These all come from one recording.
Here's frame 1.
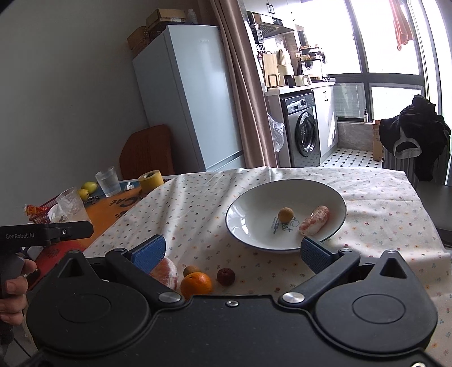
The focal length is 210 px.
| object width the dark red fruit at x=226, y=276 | 2.6 centimeters. |
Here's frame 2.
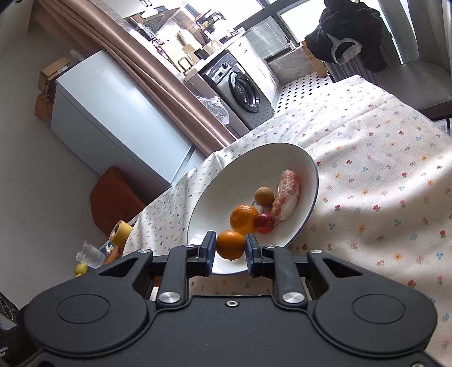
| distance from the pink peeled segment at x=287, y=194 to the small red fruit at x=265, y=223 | 4.4 centimeters. |
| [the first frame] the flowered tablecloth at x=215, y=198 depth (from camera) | 51.5 centimeters. |
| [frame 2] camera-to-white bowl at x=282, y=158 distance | 29.4 centimeters. |
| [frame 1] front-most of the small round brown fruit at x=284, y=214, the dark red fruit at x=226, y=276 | The dark red fruit. |
